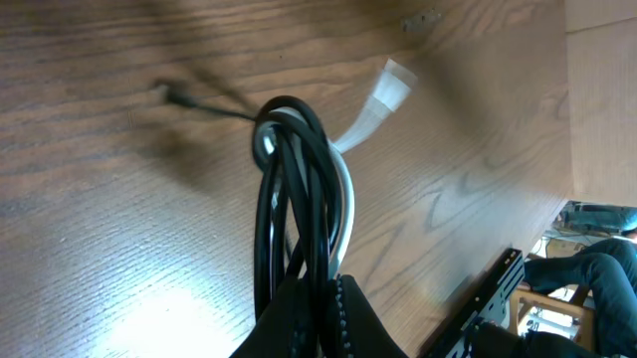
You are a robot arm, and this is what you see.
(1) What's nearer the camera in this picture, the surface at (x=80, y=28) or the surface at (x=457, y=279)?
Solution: The surface at (x=80, y=28) sits closer.
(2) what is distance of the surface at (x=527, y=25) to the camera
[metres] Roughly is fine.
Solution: I'd estimate 0.57 metres.
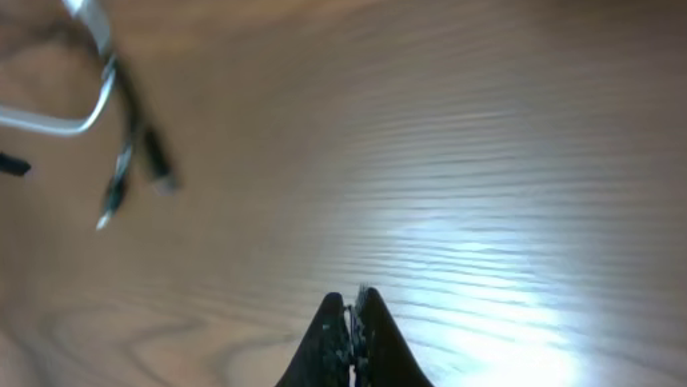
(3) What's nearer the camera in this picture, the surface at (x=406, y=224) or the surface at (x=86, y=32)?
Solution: The surface at (x=406, y=224) sits closer.
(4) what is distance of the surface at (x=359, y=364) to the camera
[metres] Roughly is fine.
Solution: I'd estimate 0.07 metres.
